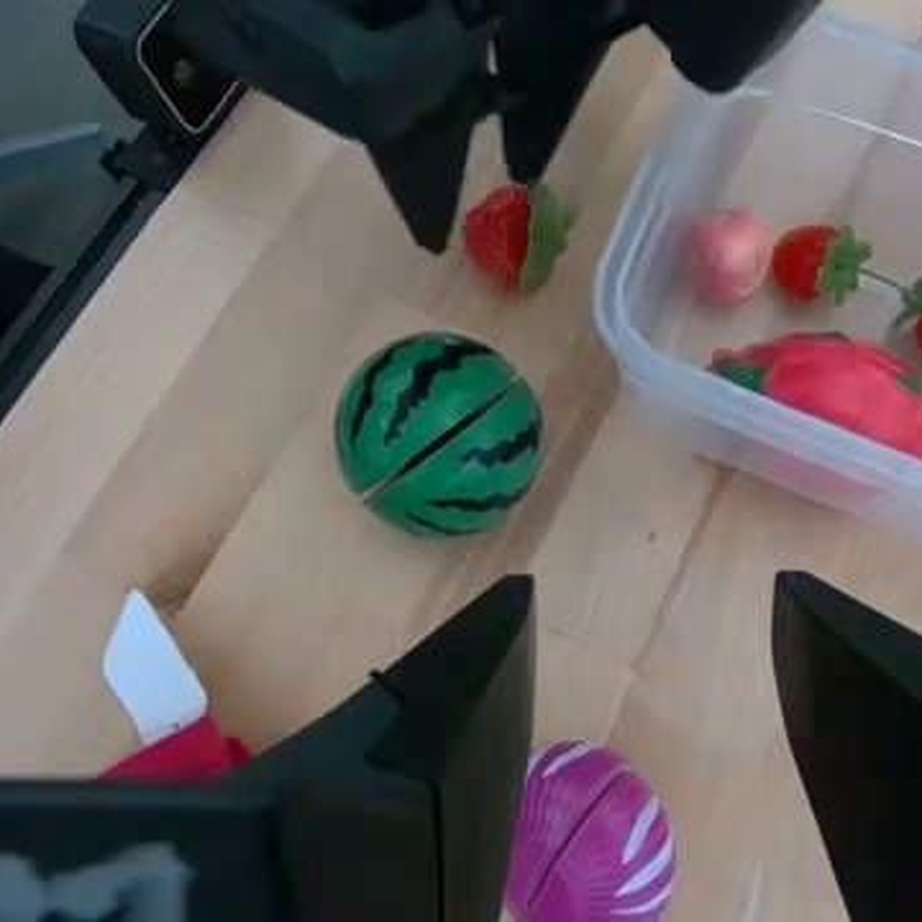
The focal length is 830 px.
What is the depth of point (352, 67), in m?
0.15
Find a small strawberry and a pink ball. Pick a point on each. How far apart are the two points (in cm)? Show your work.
Small strawberry: pixel (521, 221), depth ≈ 28.2 cm
Pink ball: pixel (731, 234), depth ≈ 28.3 cm
Offset in the image plane ≈ 7.2 cm
Depth offset = 28.3 − 28.2 = 0.1 cm
Total distance = √(offset in the image plane² + depth offset²) = √(7.2² + 0.1²) = 7.2 cm
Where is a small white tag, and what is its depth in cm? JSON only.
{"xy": [149, 677], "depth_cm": 24.8}
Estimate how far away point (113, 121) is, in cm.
119.6
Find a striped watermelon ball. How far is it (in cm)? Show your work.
Location: (441, 408)
Opposite edges: (361, 365), (515, 504)
Span in pixels = √((515 − 361)² + (504 − 365)²) = 207 px
Actual span ≈ 5.9 cm
Depth = focal length × actual span / span in pixels = 830 × 5.9 / 207 = 23.7 cm
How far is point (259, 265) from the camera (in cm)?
30.2
